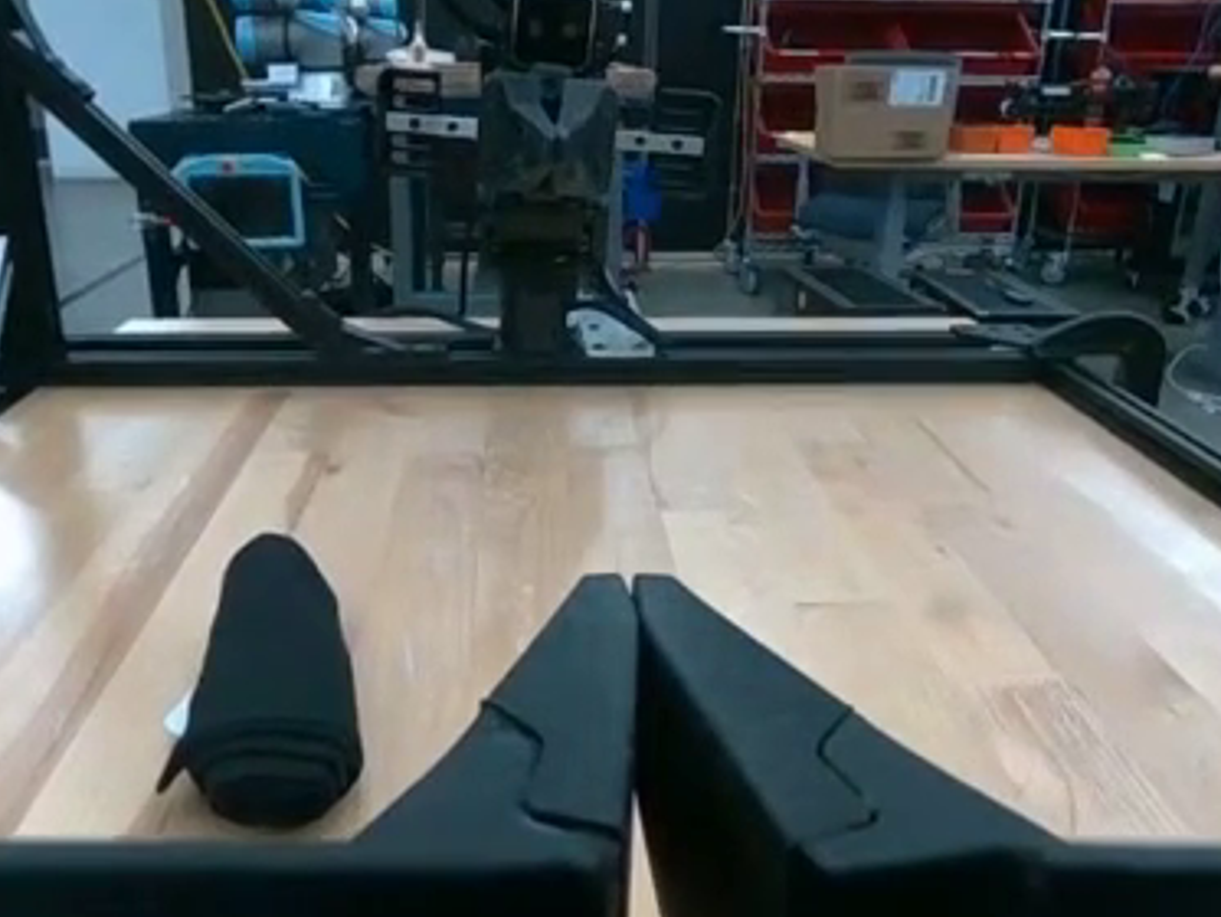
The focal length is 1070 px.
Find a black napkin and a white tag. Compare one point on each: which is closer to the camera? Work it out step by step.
Black napkin: at (273, 741), depth ≈ 34.2 cm
White tag: at (918, 83), depth ≈ 253.8 cm
Compare the depths: 34.2 < 253.8
Closer: black napkin
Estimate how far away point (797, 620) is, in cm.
45.8
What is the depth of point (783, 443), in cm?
63.3
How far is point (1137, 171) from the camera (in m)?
2.564
